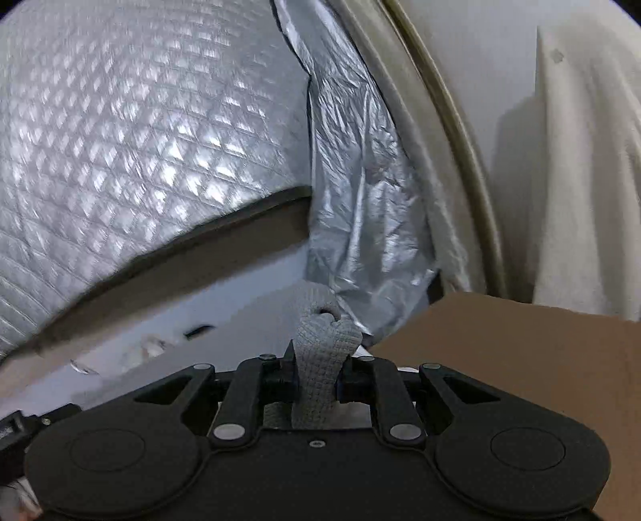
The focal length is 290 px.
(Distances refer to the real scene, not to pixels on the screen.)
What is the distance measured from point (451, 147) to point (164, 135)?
77.2cm

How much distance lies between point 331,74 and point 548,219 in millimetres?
675

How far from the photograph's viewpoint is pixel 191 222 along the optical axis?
0.530 metres

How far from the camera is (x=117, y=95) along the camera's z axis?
49.5 centimetres

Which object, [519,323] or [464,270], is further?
[464,270]

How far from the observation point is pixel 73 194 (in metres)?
0.482

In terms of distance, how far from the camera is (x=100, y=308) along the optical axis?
0.611 metres

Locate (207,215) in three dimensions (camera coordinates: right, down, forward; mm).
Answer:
(-201, -113, 538)

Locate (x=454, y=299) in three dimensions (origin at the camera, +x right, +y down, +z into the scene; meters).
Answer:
(0.283, 0.049, 0.564)

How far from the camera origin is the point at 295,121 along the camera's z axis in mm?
659

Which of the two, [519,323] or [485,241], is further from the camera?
[485,241]

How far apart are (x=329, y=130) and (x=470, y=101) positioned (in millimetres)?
511

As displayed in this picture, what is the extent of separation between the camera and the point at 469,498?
0.115ft

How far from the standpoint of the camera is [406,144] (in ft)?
2.495

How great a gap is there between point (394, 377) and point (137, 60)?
2.730 feet

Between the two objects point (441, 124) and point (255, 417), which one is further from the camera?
point (441, 124)

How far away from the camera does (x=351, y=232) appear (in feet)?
2.591
